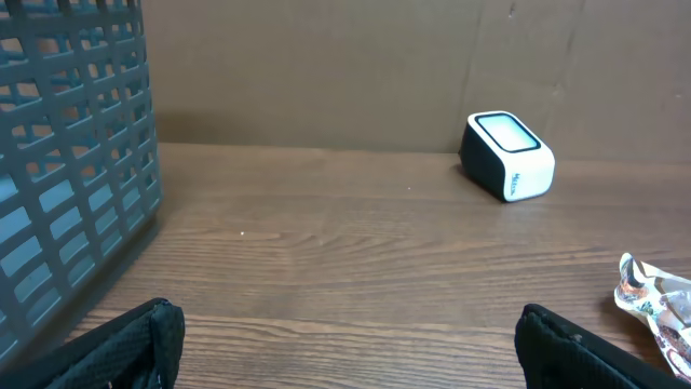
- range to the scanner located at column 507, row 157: 0.455 metres
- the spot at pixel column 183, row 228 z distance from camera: 0.405 metres
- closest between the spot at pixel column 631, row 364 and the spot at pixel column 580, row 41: the spot at pixel column 631, row 364
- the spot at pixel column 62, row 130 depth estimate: 0.233 metres
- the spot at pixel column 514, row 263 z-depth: 0.365 metres
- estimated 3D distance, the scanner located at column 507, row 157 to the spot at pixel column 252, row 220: 0.335 metres
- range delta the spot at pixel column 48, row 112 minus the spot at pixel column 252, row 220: -0.201 metres
